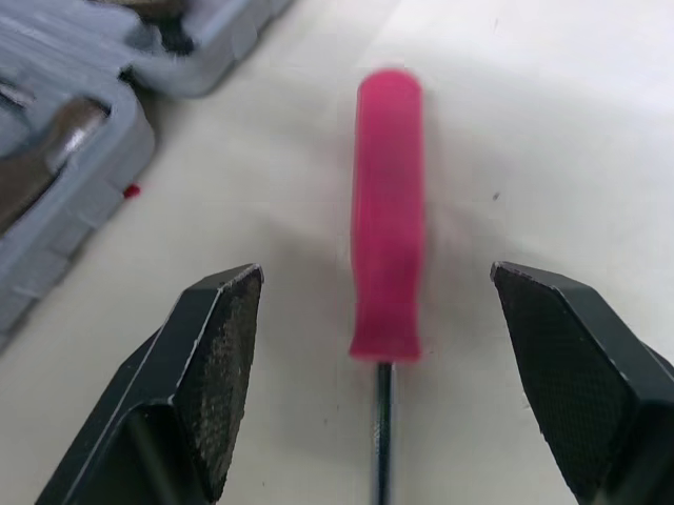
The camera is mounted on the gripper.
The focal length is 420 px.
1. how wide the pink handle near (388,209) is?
Just about 1.9 centimeters.
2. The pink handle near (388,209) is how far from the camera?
The camera is 10.6 centimeters from the pink handle near (388,209).
